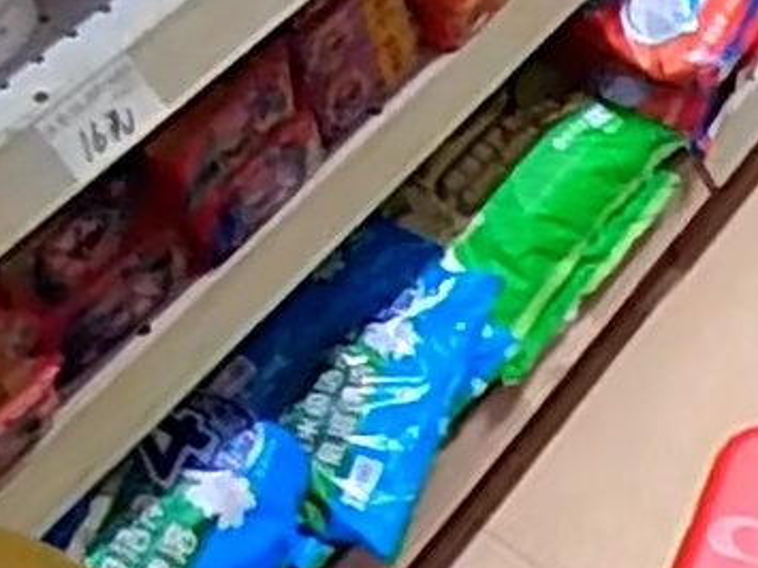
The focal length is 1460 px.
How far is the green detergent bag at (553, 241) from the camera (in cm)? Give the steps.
Edge pixels: (686, 145), (496, 374)
Real size: about 28.1 cm
Size in the image = sqrt((686 - 496)^2 + (374 - 145)^2) = 298 px
Depth = focal length * real size / size in the image = 1460 * 28.1 / 298 = 137.7 cm
